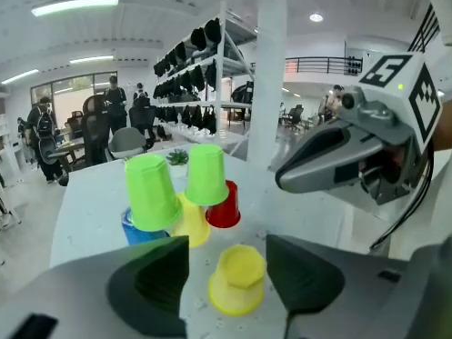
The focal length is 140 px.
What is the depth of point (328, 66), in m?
4.137
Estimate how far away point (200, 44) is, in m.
1.056
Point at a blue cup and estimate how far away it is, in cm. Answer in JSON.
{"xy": [135, 237], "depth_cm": 15.3}
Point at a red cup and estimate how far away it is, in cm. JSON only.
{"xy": [224, 214], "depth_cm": 24.6}
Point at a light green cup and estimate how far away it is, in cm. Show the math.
Location: (207, 188)
Edge pixels: (188, 175), (224, 175)
Size in pixels = 224 - 188 = 36 px
Real size: about 5.1 cm
Distance from the camera = focal length * real size / size in pixels = 140 * 5.1 / 36 = 19.8 cm
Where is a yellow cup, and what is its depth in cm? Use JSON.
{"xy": [194, 225], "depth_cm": 20.3}
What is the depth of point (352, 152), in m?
0.096
